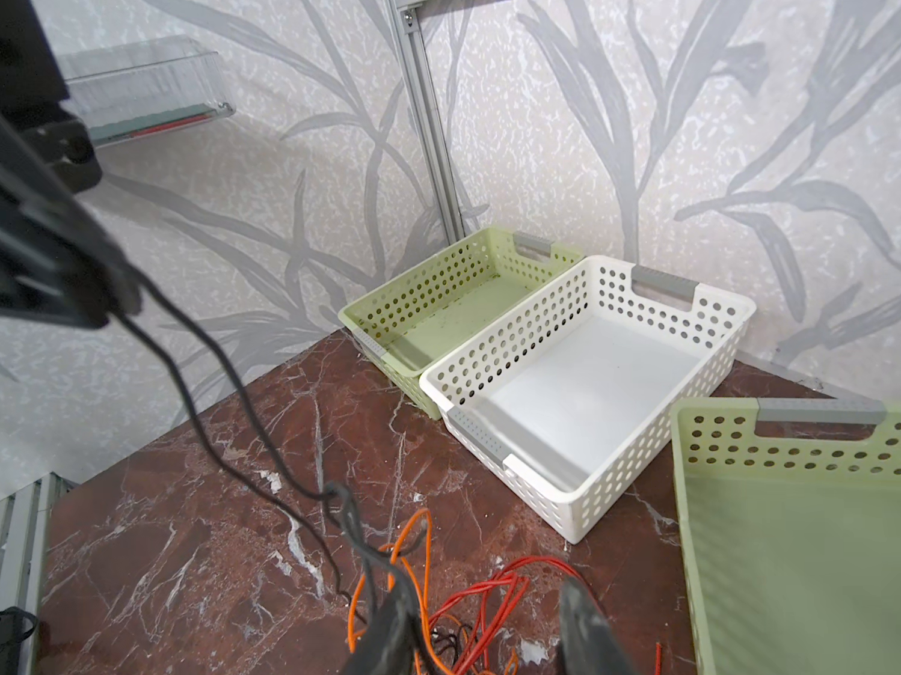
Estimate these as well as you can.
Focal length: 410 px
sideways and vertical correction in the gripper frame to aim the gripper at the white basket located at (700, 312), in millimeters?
right by 250 mm, then down by 71 mm
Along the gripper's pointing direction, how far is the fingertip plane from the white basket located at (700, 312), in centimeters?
36.6 cm
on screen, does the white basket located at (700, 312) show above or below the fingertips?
above
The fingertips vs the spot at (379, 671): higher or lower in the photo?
higher
